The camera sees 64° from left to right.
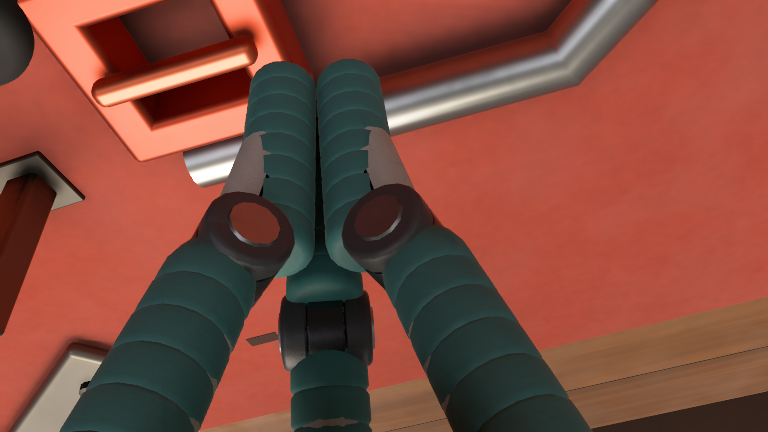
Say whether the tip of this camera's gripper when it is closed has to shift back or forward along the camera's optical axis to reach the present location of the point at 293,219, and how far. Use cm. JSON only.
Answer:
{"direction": "back", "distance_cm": 3.1}

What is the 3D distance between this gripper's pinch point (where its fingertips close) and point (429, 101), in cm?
8.8

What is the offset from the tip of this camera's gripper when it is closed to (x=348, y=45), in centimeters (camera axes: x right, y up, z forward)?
(0.1, 4.1, 8.5)

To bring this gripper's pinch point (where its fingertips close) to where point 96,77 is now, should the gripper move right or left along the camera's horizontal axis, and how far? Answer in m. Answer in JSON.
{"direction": "left", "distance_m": 0.073}

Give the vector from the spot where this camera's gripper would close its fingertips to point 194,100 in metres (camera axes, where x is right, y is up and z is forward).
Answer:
(-0.049, 0.020, 0.075)

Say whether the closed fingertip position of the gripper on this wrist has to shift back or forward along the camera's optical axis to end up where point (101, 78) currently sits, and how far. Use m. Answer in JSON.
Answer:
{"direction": "forward", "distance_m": 0.056}

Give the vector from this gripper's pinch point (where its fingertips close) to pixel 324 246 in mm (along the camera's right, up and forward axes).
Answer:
(3, -24, -19)

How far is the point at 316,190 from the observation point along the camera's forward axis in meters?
0.12

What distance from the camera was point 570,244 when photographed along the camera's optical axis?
12.07 inches

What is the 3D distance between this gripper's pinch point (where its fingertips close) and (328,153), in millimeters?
20

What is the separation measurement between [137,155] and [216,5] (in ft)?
0.21

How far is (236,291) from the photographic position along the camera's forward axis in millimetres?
84

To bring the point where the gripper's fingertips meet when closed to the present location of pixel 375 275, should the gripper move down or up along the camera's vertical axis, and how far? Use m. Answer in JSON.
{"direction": "down", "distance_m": 0.027}

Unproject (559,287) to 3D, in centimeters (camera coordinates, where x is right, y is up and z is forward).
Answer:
(9.6, -3.9, 33.4)

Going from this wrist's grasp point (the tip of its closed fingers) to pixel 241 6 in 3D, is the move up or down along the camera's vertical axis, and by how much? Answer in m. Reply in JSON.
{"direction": "up", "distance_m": 0.041}

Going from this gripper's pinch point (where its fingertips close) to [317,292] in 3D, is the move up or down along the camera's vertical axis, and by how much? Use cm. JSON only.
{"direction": "down", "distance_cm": 3.2}

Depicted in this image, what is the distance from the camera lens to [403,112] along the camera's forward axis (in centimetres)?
21.0

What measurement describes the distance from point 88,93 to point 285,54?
0.06m

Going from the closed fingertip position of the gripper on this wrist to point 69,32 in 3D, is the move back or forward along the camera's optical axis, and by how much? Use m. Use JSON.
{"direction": "forward", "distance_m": 0.046}

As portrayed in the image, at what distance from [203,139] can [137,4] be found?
0.163ft
